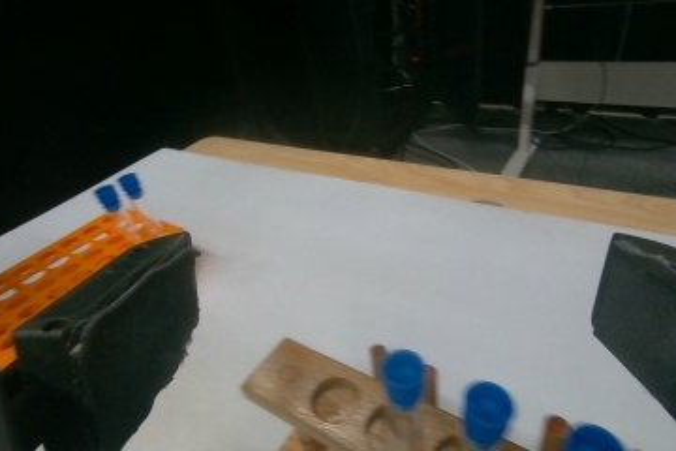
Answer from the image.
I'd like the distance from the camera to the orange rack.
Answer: 34.7 cm
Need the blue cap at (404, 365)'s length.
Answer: 2.0 cm
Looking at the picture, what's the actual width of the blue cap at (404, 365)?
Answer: 1.3 cm
